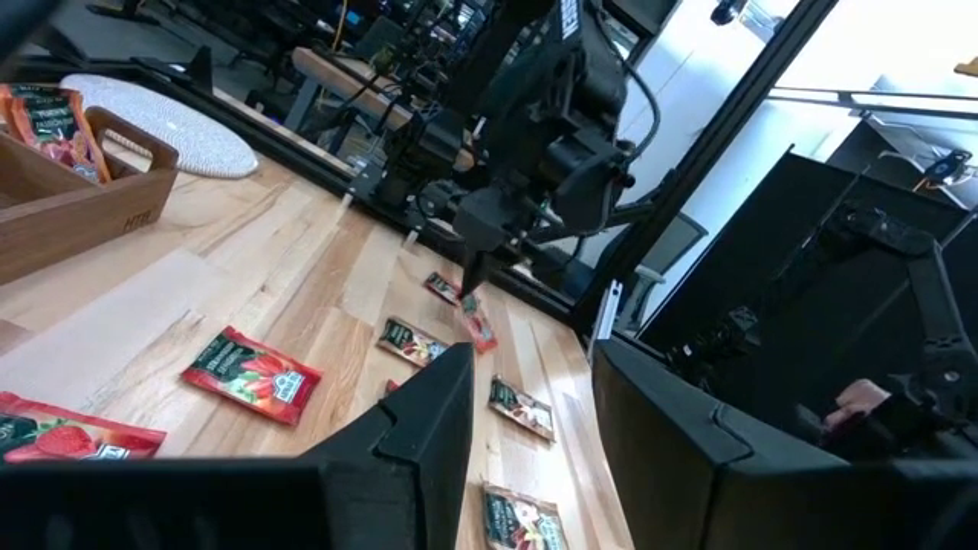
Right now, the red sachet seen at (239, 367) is 28.4 cm from the gripper tips.
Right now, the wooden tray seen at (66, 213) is 33.6 cm from the gripper tips.
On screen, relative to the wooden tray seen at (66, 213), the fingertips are lower.
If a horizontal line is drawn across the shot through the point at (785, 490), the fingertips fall above it.
